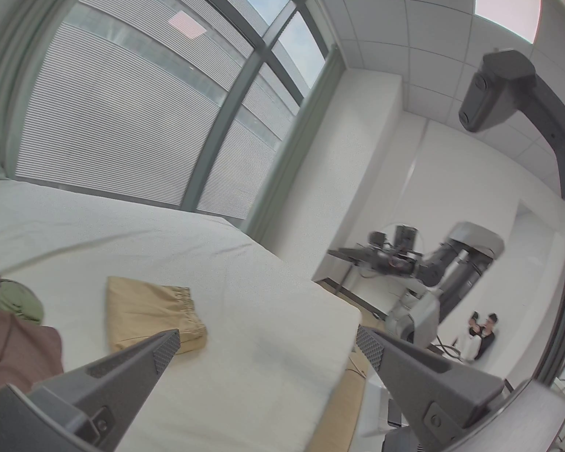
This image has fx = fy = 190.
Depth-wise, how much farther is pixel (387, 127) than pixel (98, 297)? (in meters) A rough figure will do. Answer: around 1.7m
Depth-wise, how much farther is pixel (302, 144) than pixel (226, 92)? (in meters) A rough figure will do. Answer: around 0.8m
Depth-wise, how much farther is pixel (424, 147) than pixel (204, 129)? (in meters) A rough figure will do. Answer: around 0.9m
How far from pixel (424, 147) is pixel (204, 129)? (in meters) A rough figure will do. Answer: around 2.9m
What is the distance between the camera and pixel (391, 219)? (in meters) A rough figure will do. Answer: around 2.5m
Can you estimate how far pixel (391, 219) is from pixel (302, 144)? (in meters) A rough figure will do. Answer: around 1.6m
